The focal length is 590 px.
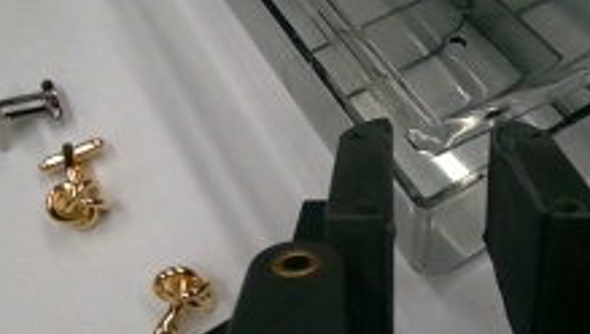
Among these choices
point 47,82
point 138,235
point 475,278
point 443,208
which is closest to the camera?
point 443,208

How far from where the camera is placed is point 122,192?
16.9cm

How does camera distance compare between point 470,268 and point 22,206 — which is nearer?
point 470,268

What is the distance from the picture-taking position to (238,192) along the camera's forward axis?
16.4cm

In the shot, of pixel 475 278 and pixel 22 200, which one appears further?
pixel 22 200

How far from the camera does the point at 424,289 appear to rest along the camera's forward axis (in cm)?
14.2

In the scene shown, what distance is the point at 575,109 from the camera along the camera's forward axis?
0.344 ft

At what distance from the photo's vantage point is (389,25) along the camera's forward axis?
0.18 meters

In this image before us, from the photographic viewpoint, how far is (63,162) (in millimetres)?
171

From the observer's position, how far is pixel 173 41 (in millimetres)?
198

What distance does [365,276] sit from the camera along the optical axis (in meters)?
0.07

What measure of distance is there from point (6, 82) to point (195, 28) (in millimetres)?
59

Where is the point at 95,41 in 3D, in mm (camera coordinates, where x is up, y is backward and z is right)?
(41, -202, -64)

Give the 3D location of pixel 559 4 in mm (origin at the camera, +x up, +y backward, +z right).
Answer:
(54, -181, 88)

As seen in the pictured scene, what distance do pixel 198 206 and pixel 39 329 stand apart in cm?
4.5

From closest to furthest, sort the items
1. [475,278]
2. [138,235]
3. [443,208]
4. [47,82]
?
[443,208] < [475,278] < [138,235] < [47,82]

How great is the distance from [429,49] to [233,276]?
0.09m

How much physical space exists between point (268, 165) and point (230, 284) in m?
0.04

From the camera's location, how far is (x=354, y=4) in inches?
7.62

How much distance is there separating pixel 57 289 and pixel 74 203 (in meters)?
0.02

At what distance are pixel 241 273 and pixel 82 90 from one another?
0.269 feet

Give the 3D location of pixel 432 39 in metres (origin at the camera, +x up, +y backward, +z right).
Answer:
(0.040, -0.175, 0.042)
